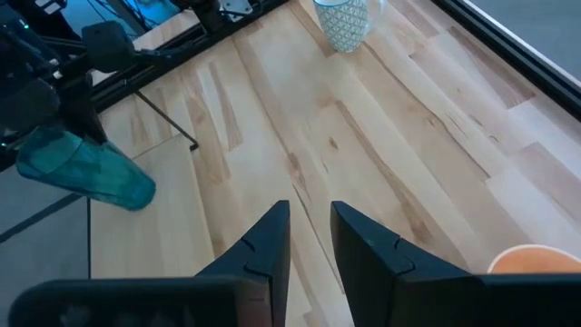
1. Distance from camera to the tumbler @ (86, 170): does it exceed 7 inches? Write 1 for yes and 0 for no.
1
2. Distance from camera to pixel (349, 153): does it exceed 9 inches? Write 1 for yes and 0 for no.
1
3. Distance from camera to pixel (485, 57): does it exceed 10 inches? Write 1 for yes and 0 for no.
1
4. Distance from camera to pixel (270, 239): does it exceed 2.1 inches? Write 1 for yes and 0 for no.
1
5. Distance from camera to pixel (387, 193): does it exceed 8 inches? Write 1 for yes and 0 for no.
1
